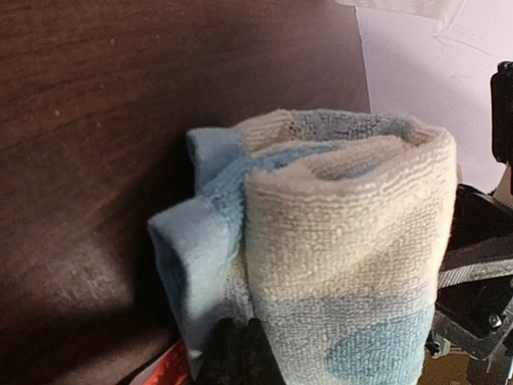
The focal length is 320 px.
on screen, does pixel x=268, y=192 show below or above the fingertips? Above.
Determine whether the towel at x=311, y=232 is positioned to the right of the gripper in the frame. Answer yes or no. Yes.
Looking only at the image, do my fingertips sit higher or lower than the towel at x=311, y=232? Lower.
